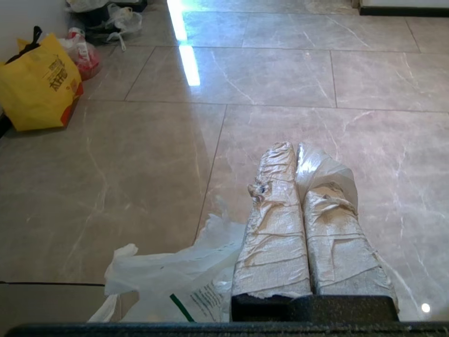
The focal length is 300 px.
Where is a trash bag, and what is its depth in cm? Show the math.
Location: (35, 83)
Edge pixels: (3, 109), (72, 61)
Apparent span = sqrt((72 - 3)**2 + (109 - 61)**2) = 84 px
Real span ~ 28.6 cm
Depth = focal length * real span / apparent span = 300 * 28.6 / 84 = 102.1 cm
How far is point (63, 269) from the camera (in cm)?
76.9
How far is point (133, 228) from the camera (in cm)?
84.4
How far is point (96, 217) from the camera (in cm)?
86.8
